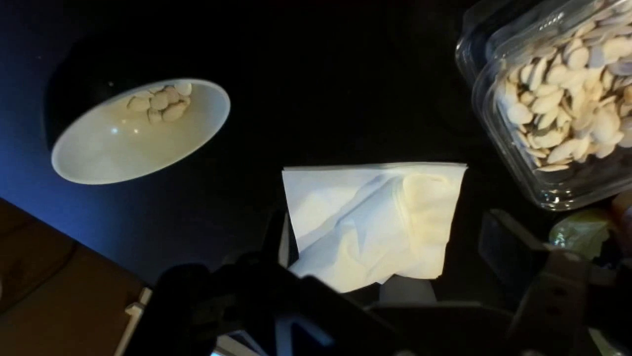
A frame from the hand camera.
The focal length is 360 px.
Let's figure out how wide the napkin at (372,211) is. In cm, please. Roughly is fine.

Approximately 17 cm.

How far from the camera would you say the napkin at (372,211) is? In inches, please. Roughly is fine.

The napkin at (372,211) sits about 15 in away.

